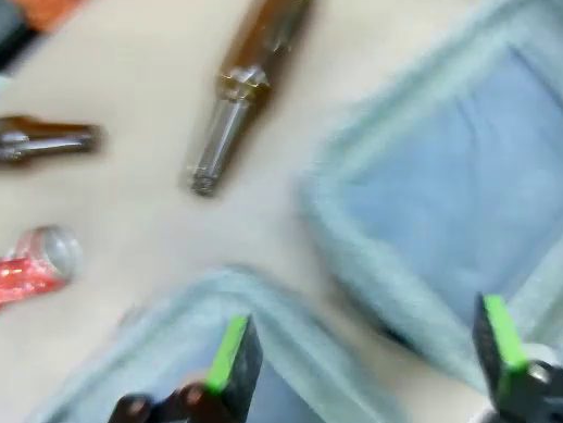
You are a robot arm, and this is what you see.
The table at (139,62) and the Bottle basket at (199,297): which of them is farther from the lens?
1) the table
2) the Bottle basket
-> 1
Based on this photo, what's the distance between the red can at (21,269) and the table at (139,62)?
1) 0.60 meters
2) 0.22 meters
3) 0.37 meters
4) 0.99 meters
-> 2
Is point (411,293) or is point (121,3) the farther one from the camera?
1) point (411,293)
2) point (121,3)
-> 2
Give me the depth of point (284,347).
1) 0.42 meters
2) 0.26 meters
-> 2
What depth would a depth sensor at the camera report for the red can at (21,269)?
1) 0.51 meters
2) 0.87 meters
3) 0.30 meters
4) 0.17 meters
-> 3
